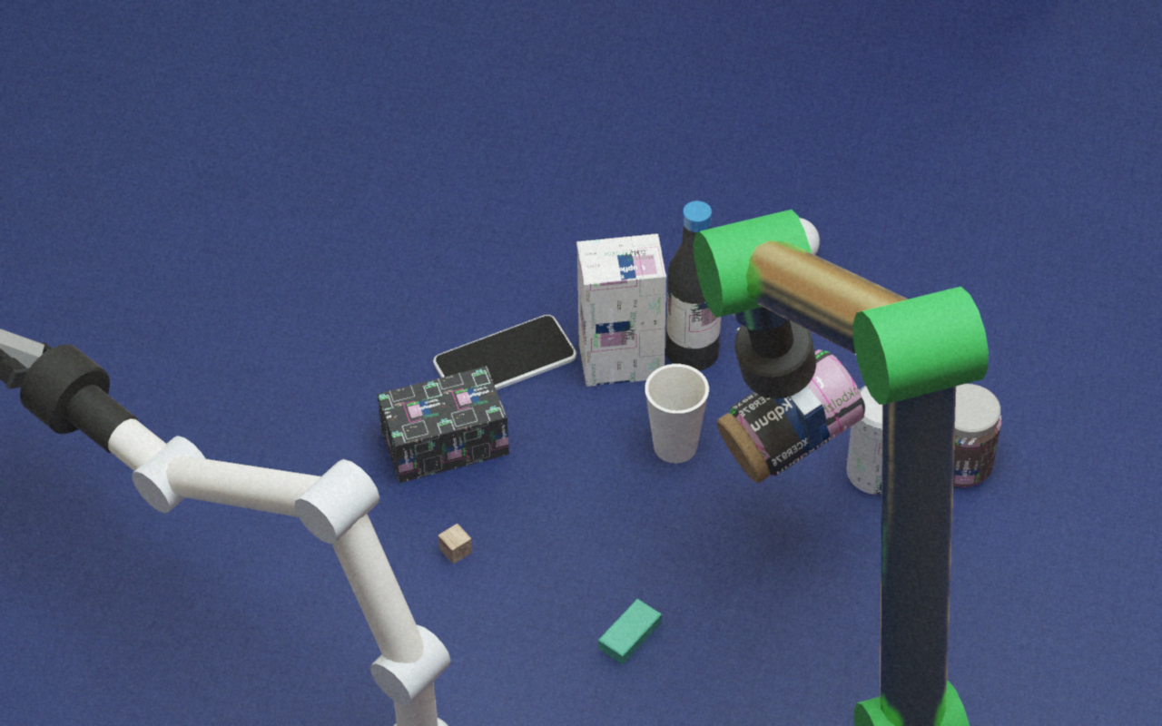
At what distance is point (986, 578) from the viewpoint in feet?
8.680

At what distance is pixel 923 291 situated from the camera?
290.9 centimetres

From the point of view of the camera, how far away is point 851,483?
273.0 cm

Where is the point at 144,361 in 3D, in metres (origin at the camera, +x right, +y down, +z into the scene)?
(-0.497, -0.002, 2.855)

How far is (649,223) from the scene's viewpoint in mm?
2984

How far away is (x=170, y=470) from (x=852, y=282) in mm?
721

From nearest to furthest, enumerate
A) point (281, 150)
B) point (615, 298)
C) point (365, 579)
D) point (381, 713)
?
1. point (365, 579)
2. point (381, 713)
3. point (615, 298)
4. point (281, 150)

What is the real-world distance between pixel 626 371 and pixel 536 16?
0.624m

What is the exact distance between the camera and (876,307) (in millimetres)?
2073

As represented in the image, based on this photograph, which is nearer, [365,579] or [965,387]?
[365,579]

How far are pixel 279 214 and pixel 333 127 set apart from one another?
0.519 feet

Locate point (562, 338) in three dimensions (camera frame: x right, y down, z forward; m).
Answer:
(-0.021, -0.027, 2.858)

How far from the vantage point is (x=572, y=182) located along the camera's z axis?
9.940 feet

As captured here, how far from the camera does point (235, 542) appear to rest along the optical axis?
2689 millimetres

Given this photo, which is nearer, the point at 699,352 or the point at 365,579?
the point at 365,579

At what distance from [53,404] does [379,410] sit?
1.328 feet

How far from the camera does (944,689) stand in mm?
2299
